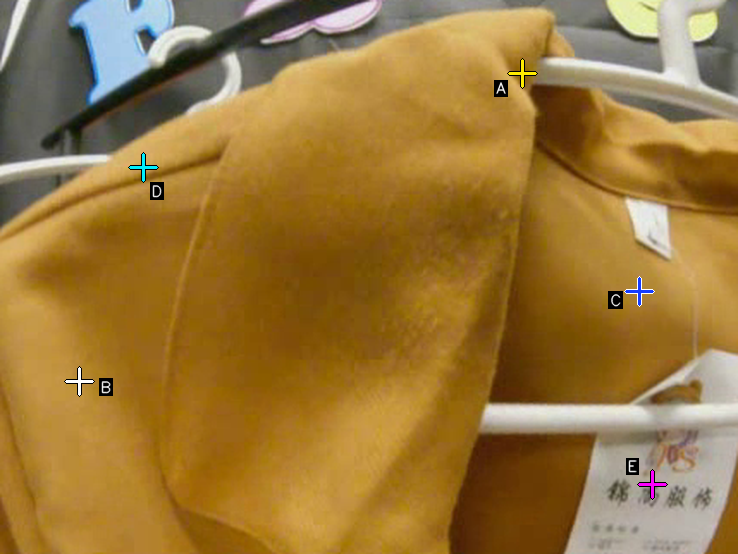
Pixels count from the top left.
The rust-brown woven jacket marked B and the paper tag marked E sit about 13.8cm from each other.
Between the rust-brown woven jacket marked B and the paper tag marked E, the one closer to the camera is the rust-brown woven jacket.
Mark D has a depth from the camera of 9.7cm.
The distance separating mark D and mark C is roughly 11.7cm.
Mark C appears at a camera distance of 12.8cm.
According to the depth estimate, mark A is 10.4cm from the camera.
